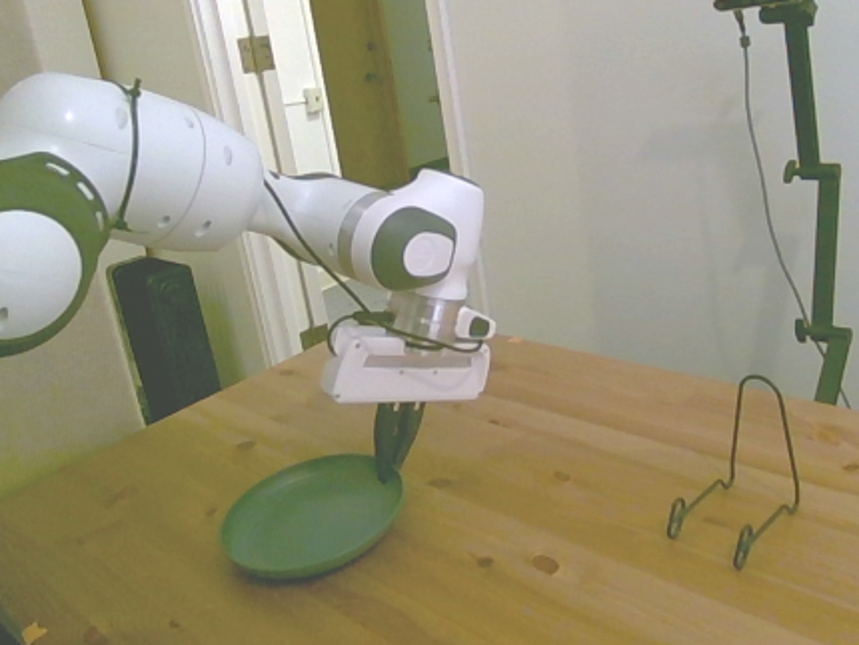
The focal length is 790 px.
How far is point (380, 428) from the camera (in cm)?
87.3
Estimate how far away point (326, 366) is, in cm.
81.9
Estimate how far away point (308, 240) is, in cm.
79.2
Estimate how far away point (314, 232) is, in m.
0.78
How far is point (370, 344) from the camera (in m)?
0.82
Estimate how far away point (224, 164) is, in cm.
56.8
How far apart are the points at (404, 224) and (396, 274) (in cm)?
4.8
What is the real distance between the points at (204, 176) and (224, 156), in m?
0.02
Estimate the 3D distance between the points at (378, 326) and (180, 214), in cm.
31.7
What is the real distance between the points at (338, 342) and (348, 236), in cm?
12.4
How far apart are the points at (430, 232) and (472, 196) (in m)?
0.08
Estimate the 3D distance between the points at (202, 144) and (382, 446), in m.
0.44
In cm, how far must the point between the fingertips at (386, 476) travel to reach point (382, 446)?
4.0
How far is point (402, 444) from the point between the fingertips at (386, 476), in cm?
4.4
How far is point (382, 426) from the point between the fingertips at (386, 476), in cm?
6.3
